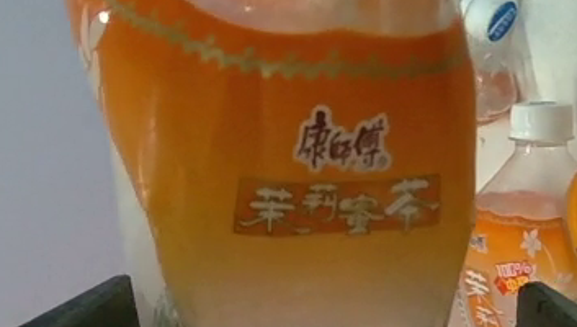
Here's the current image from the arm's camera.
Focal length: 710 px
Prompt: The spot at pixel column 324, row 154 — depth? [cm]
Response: About 10 centimetres.

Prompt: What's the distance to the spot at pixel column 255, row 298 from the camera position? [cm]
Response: About 10 centimetres.

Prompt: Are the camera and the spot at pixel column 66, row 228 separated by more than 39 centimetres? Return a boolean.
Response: True

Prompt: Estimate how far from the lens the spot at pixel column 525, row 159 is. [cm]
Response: About 34 centimetres.

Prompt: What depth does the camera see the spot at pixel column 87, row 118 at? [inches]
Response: About 29 inches.

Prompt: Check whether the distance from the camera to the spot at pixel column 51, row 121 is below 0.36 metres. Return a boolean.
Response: False

